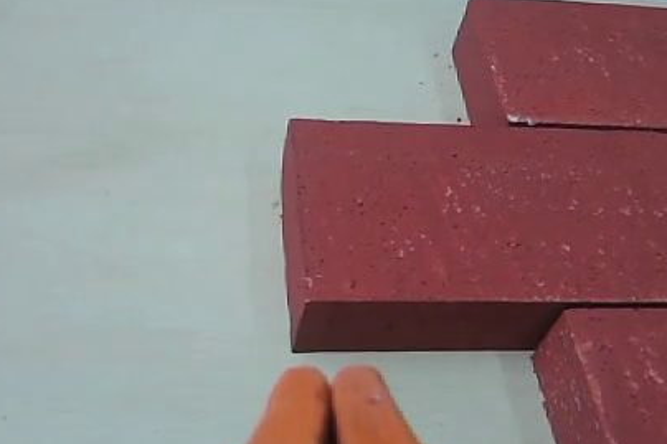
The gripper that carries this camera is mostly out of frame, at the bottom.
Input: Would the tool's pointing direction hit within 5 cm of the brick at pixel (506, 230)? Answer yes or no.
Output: No
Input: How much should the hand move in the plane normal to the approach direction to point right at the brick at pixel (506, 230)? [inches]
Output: Right 3.6 in; down 3.2 in
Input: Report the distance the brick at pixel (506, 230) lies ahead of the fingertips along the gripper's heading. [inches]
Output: 11.3 in
